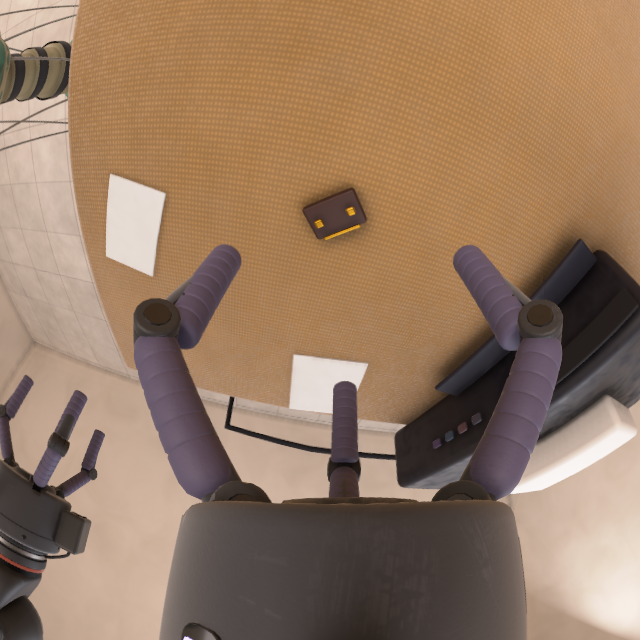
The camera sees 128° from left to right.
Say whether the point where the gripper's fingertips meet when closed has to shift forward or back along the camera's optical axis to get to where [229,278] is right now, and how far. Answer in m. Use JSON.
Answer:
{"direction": "back", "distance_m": 0.029}

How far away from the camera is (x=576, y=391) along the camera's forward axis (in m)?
0.24

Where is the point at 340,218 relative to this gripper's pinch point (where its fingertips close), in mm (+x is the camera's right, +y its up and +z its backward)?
(7, 90, -126)

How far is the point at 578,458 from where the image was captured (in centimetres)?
25.0

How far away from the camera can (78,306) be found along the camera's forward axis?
4.810 ft

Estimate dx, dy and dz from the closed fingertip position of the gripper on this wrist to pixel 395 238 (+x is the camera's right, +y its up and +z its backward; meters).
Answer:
(0.064, 0.078, -0.147)

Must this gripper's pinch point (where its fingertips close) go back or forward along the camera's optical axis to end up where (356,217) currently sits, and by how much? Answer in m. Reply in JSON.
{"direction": "forward", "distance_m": 0.124}

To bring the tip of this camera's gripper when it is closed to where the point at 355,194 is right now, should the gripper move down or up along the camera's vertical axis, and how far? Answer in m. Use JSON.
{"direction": "up", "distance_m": 0.108}

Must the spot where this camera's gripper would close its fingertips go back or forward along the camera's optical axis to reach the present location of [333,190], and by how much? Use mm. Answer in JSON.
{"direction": "forward", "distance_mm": 118}

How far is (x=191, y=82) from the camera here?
174 millimetres

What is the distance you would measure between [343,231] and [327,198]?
3.5 cm

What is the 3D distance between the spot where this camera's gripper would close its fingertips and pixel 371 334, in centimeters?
24.9

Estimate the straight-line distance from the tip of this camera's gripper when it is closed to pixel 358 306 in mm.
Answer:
214

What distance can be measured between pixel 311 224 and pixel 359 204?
1.94 inches

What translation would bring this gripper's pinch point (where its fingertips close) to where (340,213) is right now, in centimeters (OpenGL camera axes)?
(0.7, 9.4, -12.3)

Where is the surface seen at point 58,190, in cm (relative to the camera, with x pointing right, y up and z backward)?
(-133.5, 66.1, -91.5)

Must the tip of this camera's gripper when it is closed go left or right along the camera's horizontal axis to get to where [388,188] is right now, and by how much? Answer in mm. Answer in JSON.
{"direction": "right", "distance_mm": 51}

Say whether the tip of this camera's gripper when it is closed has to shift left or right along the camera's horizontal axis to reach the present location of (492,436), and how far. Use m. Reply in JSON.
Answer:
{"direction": "right", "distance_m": 0.027}

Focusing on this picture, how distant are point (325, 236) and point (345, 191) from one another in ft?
0.16

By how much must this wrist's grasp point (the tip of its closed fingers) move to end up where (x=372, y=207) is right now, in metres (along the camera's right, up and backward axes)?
(0.038, 0.103, -0.127)
